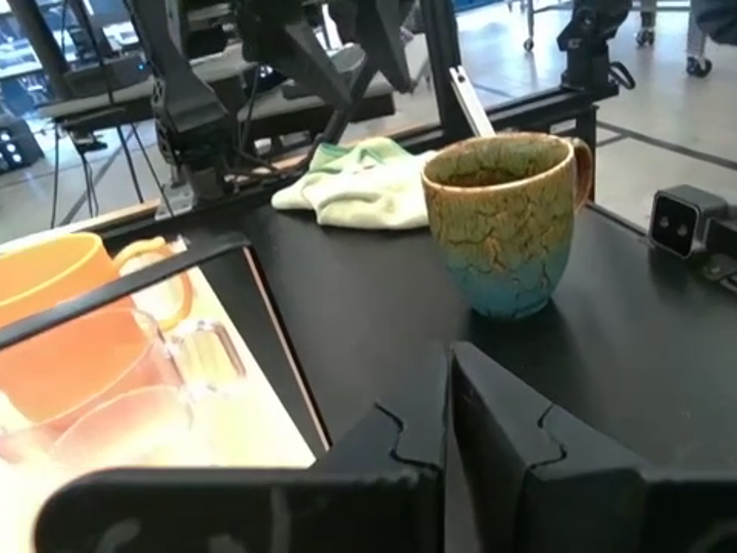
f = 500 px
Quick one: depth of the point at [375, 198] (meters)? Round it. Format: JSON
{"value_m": 0.55}
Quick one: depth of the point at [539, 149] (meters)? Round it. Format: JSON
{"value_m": 0.35}
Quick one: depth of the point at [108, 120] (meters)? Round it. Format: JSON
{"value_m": 1.07}
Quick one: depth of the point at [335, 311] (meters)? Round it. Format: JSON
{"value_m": 0.42}
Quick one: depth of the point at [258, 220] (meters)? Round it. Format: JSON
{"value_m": 0.64}
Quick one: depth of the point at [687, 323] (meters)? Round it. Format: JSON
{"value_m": 0.31}
